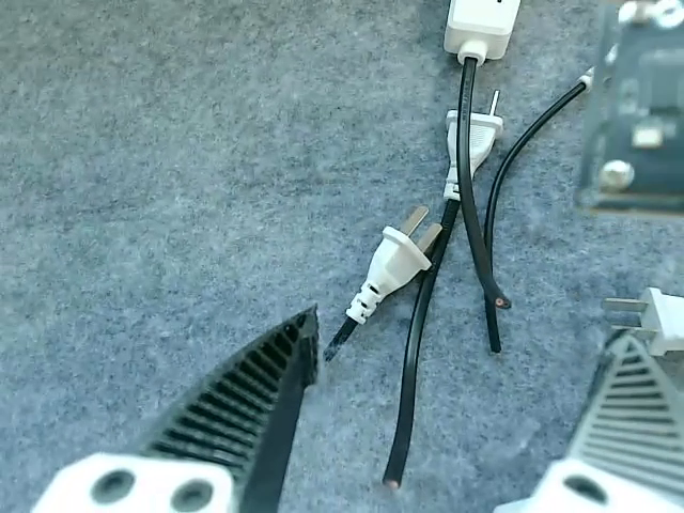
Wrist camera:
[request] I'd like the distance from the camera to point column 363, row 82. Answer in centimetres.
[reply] About 26.7 cm from the camera.
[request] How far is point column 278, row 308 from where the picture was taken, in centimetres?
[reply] I'd estimate 22.8 cm.
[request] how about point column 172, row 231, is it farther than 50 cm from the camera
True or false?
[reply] false
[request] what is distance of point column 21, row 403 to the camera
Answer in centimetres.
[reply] I'd estimate 23.5 cm.
